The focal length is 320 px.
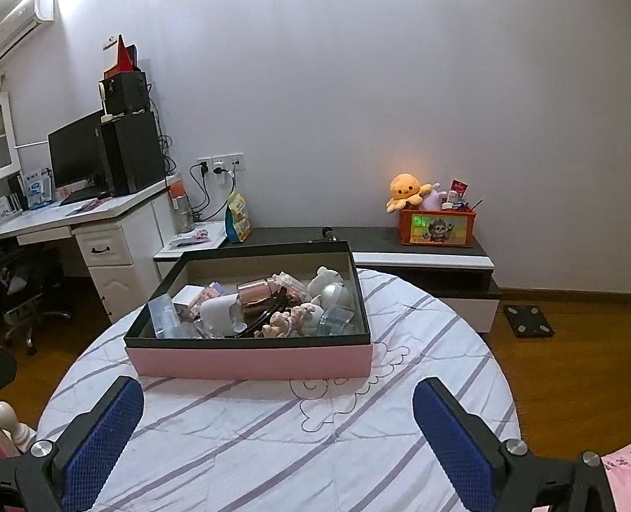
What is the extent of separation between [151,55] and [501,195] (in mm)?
1867

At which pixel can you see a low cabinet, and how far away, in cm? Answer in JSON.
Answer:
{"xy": [419, 259], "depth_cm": 123.0}

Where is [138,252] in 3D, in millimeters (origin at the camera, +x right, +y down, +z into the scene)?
(-751, -29, 1230)

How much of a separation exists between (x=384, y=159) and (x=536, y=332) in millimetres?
1133

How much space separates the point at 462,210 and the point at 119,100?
1567 mm

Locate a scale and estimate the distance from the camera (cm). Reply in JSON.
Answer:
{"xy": [527, 320], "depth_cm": 140.5}

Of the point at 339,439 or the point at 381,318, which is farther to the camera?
the point at 381,318

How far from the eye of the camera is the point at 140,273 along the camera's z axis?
1.241 m

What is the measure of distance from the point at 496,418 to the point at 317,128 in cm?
135.9

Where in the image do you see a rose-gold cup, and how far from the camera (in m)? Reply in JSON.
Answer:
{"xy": [256, 294], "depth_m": 0.417}

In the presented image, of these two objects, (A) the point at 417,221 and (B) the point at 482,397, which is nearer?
(B) the point at 482,397

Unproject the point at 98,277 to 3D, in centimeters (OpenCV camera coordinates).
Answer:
(-98.6, 8.0, 123.4)

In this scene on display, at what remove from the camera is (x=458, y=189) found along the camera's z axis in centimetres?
138.0

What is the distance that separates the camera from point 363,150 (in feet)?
4.627

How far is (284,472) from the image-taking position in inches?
9.01

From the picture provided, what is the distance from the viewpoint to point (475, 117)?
49.70 inches

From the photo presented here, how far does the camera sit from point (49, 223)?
113.3 cm

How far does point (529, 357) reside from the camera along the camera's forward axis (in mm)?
1192

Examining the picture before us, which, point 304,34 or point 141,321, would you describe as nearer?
point 141,321

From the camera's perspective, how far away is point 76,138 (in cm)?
132.7
